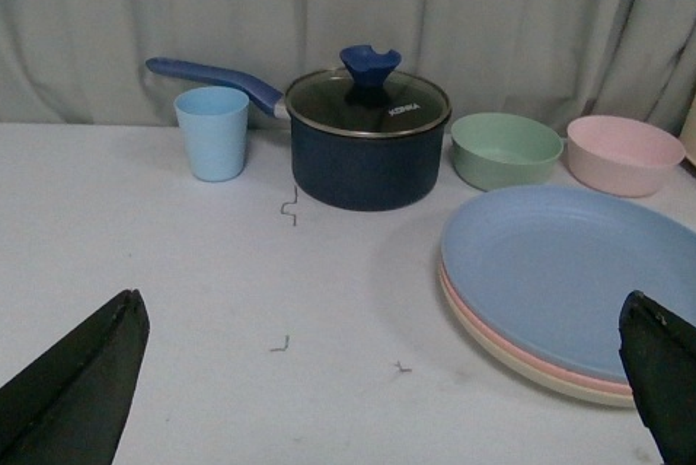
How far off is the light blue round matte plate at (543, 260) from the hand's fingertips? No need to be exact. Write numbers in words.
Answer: eighteen inches
